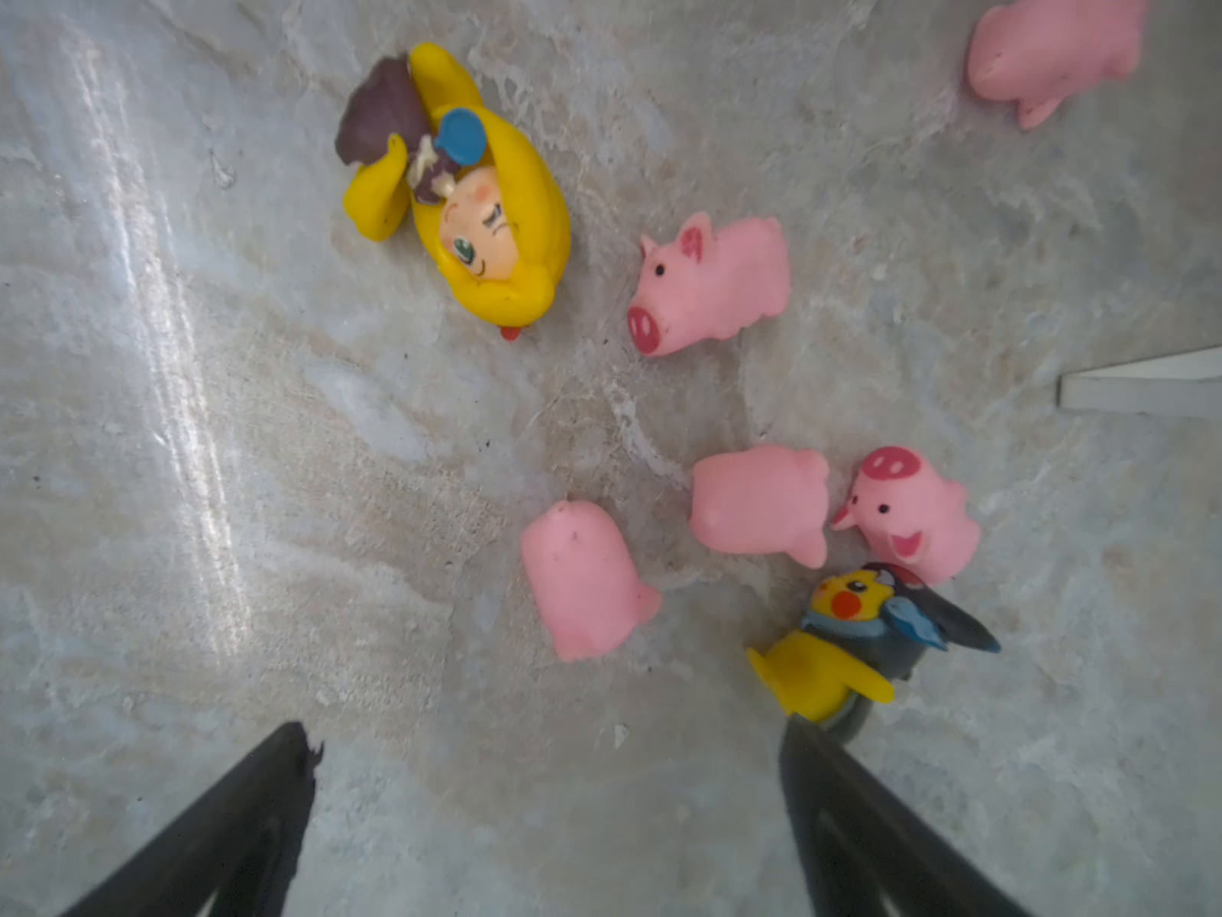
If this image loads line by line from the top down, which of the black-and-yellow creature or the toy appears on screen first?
The toy
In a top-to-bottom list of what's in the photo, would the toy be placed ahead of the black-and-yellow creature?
Yes
